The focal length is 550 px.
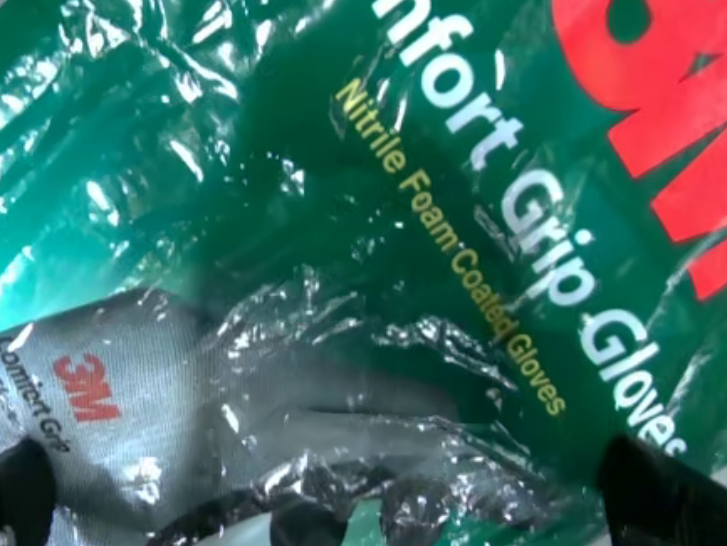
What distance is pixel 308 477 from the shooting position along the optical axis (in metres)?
0.09

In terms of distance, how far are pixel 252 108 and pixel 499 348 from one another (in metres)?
0.05

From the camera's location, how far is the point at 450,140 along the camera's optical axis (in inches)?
3.17

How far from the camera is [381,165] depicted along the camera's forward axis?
0.08m

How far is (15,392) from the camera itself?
8.4 cm

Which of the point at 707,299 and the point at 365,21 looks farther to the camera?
the point at 707,299

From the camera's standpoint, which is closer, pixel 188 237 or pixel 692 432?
pixel 188 237

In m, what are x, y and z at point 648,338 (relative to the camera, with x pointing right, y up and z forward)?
(0.048, -0.011, 0.095)

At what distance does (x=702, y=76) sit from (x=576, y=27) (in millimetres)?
21

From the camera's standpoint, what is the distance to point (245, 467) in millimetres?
92

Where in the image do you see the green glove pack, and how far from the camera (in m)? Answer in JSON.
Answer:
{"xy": [348, 192], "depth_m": 0.082}

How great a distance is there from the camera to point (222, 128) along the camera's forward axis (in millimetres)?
77

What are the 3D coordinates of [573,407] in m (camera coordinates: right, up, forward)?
(0.036, -0.023, 0.096)

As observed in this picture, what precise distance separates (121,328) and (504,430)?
0.219ft

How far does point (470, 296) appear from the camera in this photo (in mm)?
89

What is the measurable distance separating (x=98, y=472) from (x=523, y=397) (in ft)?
0.24

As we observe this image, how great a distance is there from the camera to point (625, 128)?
8.4 centimetres
